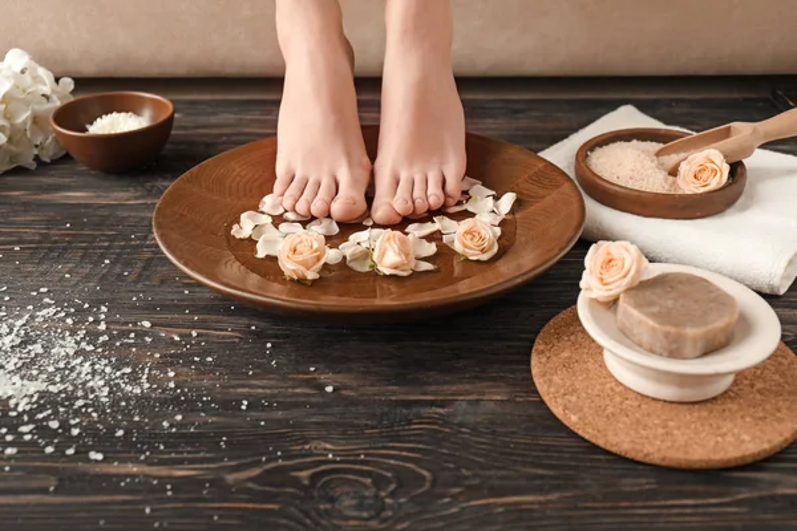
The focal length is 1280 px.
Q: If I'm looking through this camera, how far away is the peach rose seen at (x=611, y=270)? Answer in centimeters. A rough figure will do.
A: Estimated at 98cm.
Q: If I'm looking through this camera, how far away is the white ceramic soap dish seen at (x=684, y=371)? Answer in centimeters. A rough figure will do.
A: Estimated at 93cm.
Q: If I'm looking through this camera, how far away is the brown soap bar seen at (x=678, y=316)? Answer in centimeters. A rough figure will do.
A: Estimated at 95cm.
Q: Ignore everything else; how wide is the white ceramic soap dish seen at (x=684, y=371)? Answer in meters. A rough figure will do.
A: roughly 0.13m
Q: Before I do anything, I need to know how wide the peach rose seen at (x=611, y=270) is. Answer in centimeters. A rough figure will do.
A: 5cm
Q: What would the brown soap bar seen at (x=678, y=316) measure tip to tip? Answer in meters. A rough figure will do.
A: close to 0.09m
